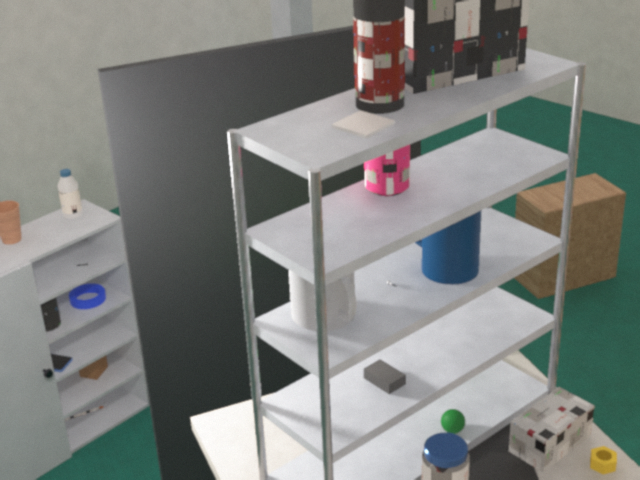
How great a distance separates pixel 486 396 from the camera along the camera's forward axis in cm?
170.4

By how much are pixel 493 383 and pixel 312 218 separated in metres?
0.684

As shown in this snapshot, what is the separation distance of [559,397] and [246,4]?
10.980ft

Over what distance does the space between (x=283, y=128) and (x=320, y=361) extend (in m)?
0.300

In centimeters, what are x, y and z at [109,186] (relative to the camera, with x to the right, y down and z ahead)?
(-90.9, -23.1, 435.1)

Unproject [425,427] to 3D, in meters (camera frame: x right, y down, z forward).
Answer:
(0.172, 0.305, 1.641)

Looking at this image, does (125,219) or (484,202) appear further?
(125,219)

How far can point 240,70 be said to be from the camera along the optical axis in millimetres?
1823

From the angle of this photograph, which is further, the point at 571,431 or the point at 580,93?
the point at 571,431

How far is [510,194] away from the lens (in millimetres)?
1434

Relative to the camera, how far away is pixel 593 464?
1.559 metres

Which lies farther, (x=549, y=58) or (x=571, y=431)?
(x=571, y=431)

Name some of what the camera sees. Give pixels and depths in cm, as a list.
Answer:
- jar (445, 458): 138.8 cm
- box (551, 429): 155.6 cm

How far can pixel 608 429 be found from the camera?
301.7 centimetres

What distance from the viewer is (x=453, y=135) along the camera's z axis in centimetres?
494.8

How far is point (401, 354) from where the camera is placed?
5.165 feet

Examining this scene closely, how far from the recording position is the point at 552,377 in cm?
169.7

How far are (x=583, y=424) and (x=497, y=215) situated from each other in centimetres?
36.1
